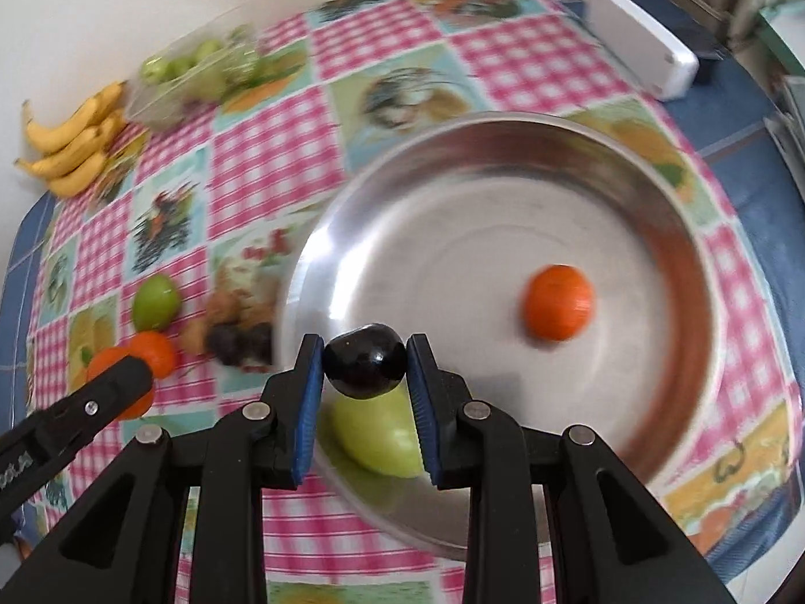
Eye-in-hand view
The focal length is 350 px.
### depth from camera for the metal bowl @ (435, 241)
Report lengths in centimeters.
20.7 cm

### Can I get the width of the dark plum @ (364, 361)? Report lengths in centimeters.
2.8 cm

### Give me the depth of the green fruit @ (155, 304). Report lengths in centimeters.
22.9 cm

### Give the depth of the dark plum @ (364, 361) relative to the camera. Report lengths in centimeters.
10.8 cm

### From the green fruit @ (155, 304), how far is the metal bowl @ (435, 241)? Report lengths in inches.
8.0 in

